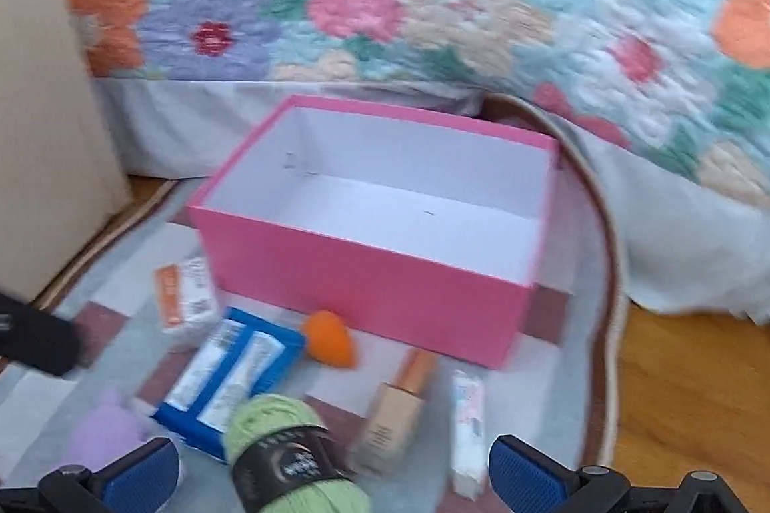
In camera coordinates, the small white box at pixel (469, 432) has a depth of 34.4 centimeters.
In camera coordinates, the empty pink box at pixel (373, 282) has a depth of 39.0 centimeters.
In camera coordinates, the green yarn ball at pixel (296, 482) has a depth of 28.2 centimeters.
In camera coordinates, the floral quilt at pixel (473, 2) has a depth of 36.9 centimeters.
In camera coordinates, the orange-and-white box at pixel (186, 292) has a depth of 45.5 centimeters.
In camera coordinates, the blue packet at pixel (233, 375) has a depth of 39.1 centimeters.
